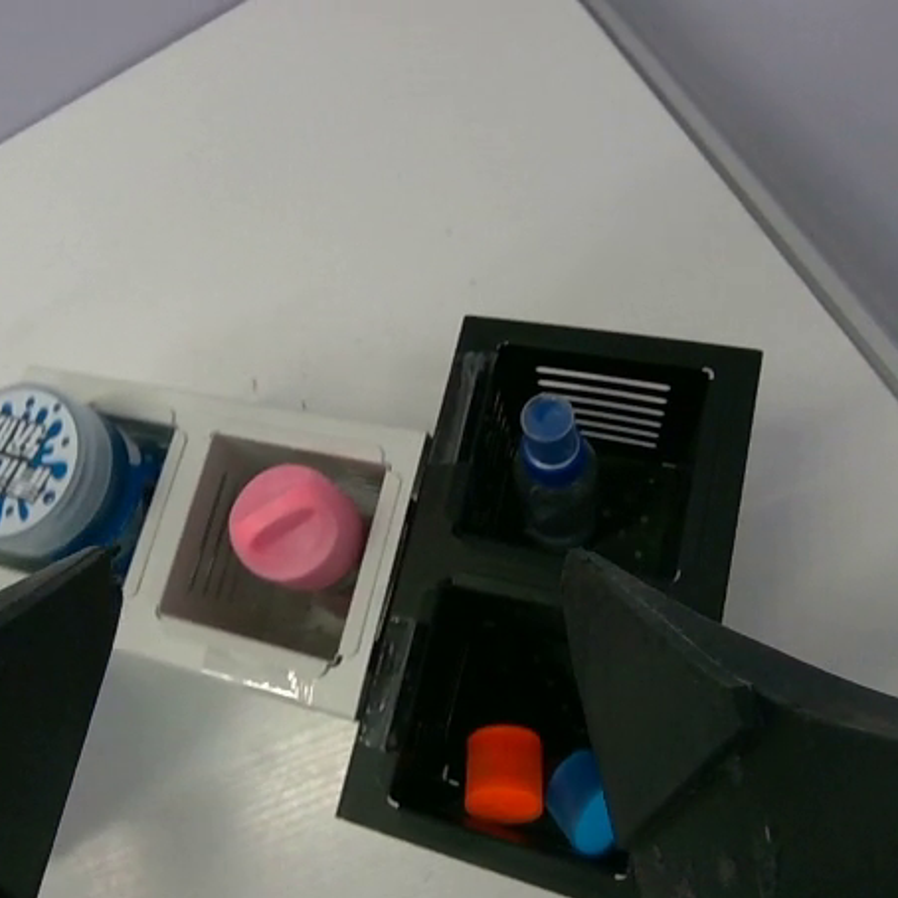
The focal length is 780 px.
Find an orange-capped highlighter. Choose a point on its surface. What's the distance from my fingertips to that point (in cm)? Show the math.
Where the fingertips would meet: at (336, 568), depth ≈ 14.9 cm
Orange-capped highlighter: at (505, 752), depth ≈ 27.1 cm
Ahead = object depth - fingertip depth = 27.1 - 14.9 = 12.2 cm
Right of the fingertips ≈ 5.4 cm
Down from the fingertips ≈ 8.0 cm
Total distance = √(ahead² + right² + down²) = √(12.2² + 5.4² + 8.0²) = 15.6 cm
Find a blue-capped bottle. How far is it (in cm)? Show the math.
Position in the image: (554, 459)
Opposite edges: (517, 471), (596, 471)
Apparent size = 596 - 517 = 79 px
True size ≈ 2.9 cm
Distance from the camera = focal length · true size / apparent size = 780 · 2.9 / 79 = 28.6 cm
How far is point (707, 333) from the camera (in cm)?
40.5
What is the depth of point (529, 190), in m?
0.458
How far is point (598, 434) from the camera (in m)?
0.354
